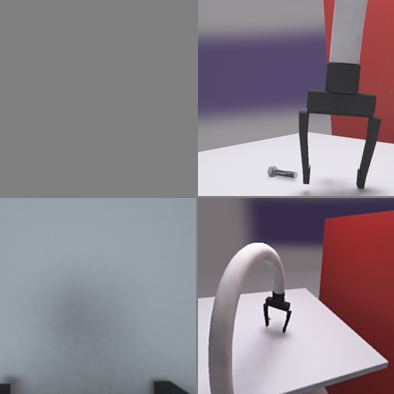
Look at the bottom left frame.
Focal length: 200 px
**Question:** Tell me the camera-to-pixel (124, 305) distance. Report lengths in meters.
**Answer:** 0.123 m

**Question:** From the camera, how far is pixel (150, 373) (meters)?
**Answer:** 0.121 m

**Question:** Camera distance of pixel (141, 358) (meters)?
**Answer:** 0.121 m

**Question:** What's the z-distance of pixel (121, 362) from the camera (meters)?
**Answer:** 0.121 m

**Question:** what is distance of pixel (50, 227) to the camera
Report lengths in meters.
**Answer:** 0.125 m

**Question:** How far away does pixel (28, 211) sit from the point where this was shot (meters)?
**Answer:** 0.125 m

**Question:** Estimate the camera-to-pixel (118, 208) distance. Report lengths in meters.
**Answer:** 0.127 m

